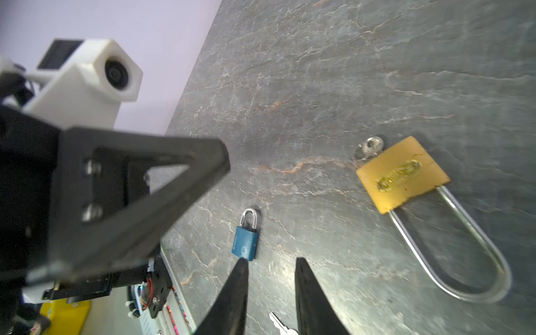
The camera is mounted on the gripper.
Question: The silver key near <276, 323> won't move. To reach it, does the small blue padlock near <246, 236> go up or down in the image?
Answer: Down

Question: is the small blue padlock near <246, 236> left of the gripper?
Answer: Yes

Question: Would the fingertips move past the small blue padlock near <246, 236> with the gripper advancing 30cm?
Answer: Yes

